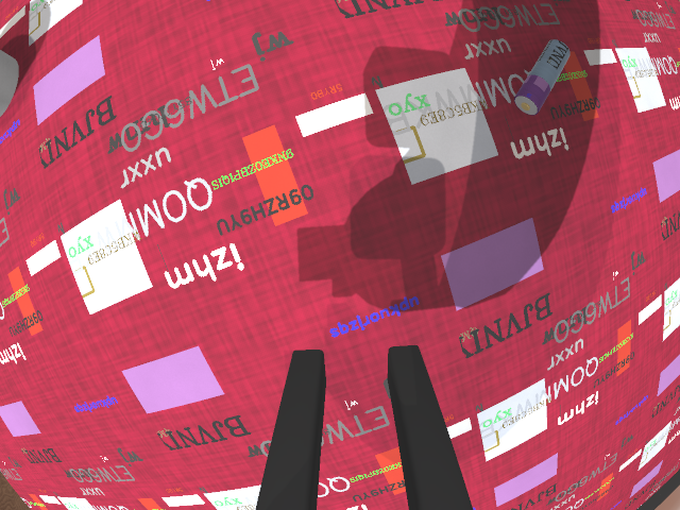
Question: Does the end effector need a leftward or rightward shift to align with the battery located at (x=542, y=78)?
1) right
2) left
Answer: 1

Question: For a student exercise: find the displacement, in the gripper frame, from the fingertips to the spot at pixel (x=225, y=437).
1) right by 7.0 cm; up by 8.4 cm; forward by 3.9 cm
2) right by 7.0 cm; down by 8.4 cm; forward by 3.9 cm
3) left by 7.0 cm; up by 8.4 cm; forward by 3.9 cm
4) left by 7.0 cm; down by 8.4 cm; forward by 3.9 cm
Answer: 4

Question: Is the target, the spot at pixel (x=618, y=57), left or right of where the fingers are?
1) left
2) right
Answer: 2

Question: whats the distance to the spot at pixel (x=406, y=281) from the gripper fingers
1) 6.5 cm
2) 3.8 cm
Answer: 1

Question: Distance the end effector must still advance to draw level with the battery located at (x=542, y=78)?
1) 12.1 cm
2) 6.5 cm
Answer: 2

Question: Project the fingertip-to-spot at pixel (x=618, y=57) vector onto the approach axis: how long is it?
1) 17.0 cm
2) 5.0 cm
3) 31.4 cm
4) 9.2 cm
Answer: 4

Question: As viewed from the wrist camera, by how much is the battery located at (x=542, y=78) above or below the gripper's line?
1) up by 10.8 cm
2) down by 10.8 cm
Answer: 1

